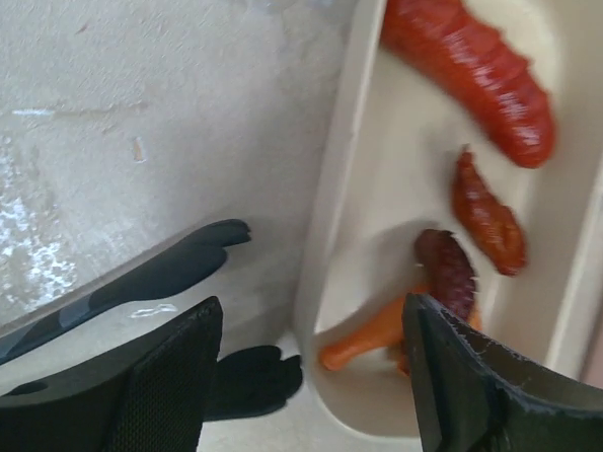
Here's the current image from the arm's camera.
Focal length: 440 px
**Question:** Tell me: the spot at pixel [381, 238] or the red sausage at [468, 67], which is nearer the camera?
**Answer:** Pretty sure it's the red sausage at [468, 67].

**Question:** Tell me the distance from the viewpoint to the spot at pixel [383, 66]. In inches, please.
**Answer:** 7 in, roughly.

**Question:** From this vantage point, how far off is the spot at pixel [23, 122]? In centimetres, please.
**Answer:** Maybe 16 cm.

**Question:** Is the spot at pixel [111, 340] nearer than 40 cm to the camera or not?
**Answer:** yes

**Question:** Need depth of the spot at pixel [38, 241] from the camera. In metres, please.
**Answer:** I'd say 0.17 m.

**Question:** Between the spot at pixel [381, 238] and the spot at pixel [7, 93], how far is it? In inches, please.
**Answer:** They're about 6 in apart.

